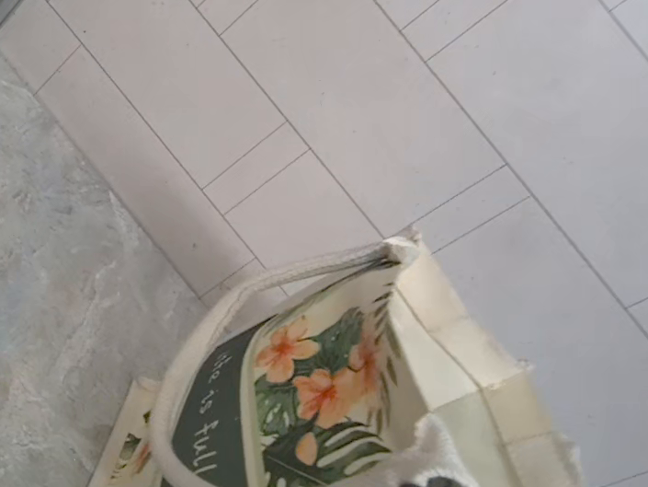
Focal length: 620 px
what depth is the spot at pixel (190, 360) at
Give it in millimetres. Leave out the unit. 392
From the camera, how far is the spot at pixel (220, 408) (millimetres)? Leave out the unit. 381
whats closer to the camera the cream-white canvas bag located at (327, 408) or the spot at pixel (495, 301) cream-white canvas bag located at (327, 408)
